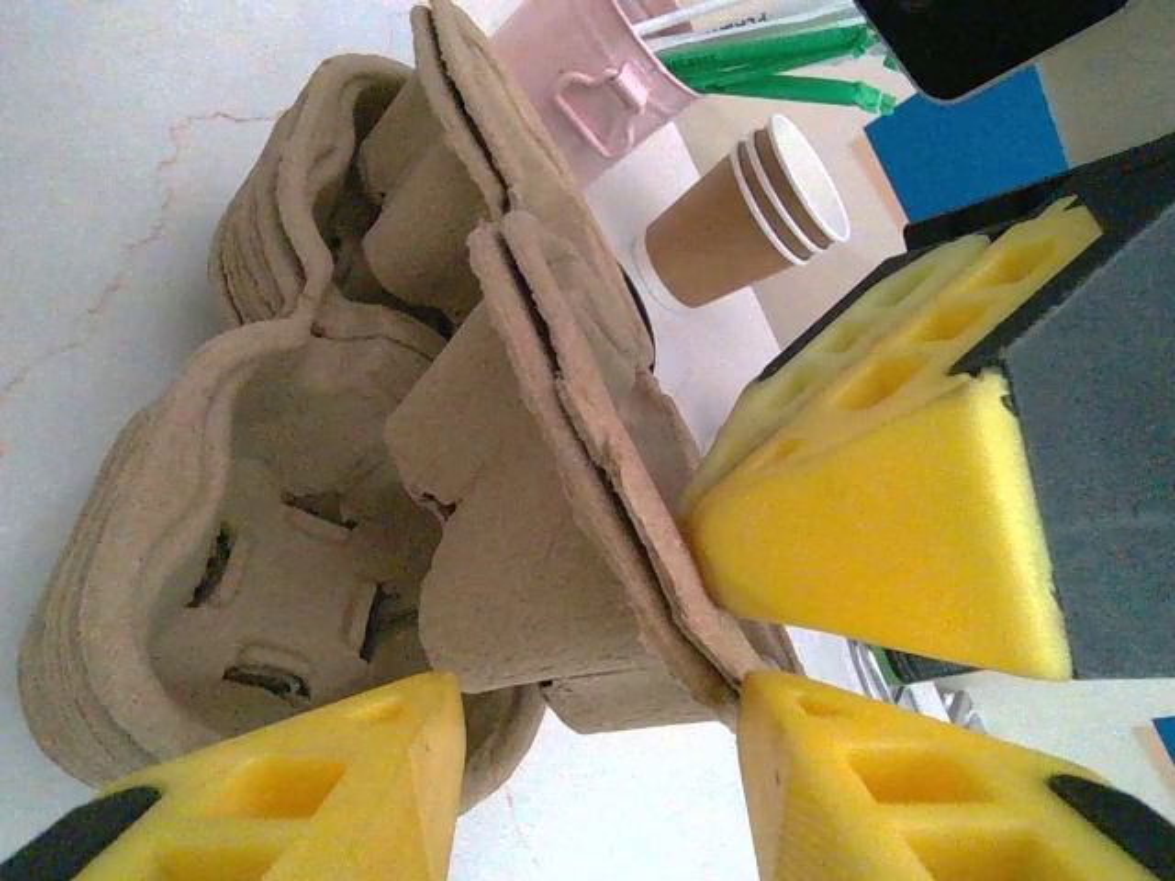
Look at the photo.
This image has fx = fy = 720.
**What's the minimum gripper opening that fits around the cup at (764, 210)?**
around 7.1 cm

